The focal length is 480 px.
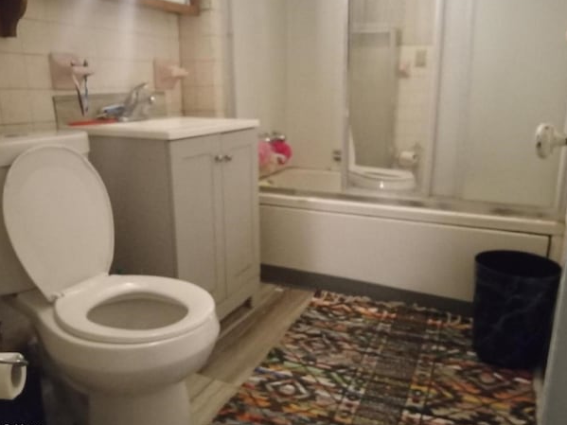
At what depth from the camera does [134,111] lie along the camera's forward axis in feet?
6.64

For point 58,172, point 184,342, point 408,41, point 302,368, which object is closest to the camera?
point 184,342

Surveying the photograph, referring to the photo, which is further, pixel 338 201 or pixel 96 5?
pixel 338 201

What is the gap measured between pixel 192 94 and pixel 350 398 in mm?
1626

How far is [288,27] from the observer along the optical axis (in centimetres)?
315

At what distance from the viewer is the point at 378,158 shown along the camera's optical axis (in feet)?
9.07

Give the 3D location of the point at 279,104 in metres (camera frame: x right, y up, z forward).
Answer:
(-0.02, 0.71, 3.17)

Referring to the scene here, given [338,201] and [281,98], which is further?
[281,98]

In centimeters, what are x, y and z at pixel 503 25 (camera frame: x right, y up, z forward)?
(111, 94, 243)

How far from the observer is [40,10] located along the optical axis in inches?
65.2

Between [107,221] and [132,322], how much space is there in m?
0.33

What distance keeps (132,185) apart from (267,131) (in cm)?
150

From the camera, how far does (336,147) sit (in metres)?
3.15

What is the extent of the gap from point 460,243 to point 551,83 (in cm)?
105

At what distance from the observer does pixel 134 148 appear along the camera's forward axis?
1.63 m

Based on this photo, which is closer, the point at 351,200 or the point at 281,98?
the point at 351,200

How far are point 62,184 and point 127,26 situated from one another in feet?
3.06

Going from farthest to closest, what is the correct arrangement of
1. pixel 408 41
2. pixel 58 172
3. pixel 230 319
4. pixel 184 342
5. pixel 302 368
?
pixel 408 41
pixel 230 319
pixel 302 368
pixel 58 172
pixel 184 342

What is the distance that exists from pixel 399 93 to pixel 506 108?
0.58m

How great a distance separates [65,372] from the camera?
1.20m

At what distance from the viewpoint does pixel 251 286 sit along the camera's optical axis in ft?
7.00

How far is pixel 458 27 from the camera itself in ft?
8.16

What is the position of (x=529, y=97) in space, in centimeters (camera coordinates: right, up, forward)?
(125, 58, 245)
